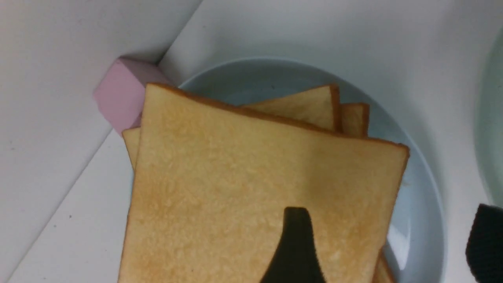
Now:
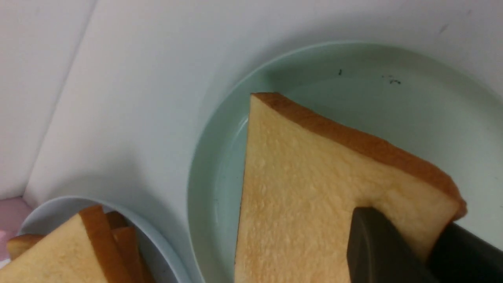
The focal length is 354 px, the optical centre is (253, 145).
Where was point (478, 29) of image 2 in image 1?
out of view
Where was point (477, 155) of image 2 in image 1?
out of view
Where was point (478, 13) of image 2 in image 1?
out of view
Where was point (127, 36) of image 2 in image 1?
out of view
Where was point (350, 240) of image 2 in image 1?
on the gripper
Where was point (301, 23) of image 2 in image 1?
out of view
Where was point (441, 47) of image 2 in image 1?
out of view
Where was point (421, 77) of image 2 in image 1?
out of view
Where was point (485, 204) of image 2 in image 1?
out of view
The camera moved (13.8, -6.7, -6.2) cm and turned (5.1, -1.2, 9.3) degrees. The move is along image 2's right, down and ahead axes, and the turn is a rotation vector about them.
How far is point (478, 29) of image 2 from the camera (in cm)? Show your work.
Match in image 1: out of view, so can't triangulate
Depth ≈ 17.4 cm
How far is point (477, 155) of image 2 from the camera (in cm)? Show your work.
Match in image 1: out of view, so can't triangulate
Depth ≈ 17.3 cm
